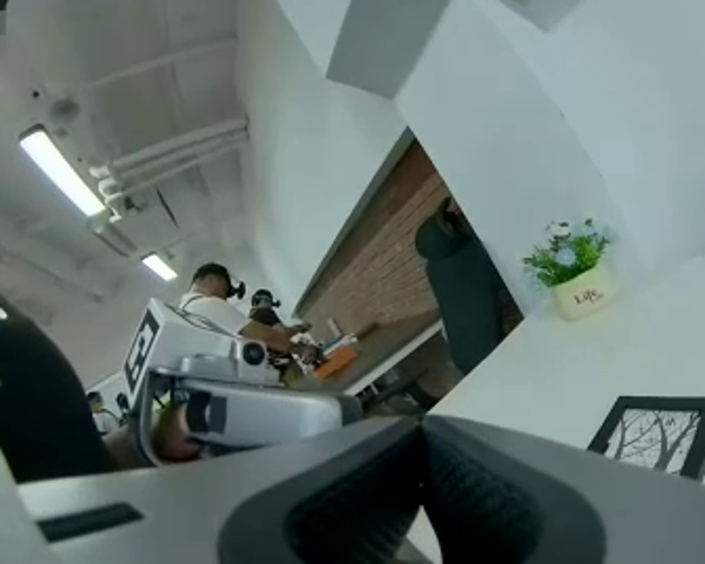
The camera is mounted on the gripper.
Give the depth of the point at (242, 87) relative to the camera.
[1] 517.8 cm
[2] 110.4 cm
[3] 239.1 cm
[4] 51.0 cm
[3] 239.1 cm
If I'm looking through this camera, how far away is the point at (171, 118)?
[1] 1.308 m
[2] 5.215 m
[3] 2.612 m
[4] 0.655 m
[3] 2.612 m
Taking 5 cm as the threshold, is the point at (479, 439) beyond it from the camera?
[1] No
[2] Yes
[2] Yes
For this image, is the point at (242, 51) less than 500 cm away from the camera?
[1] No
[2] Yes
[2] Yes
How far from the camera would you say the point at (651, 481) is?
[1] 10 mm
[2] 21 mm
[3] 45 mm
[3] 45 mm
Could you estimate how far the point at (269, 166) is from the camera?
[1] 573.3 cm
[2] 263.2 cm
[2] 263.2 cm
